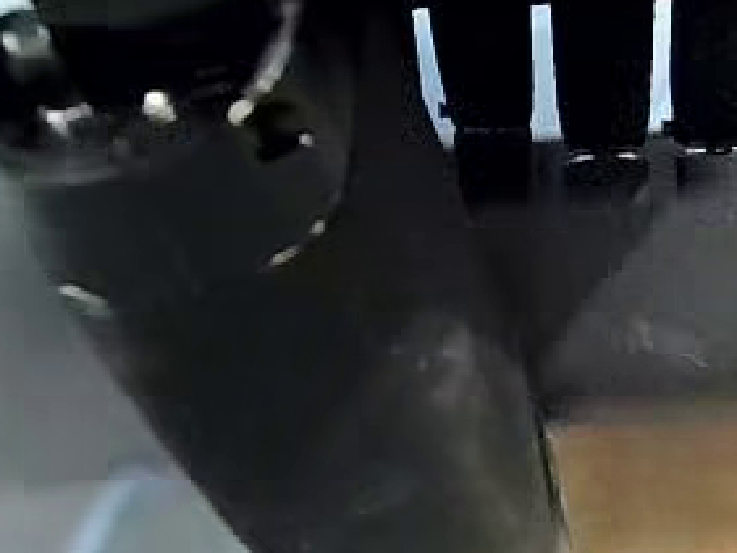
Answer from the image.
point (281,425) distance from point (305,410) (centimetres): 0.3
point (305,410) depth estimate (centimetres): 6.9
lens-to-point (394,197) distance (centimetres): 6.4
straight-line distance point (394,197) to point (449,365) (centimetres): 1.7
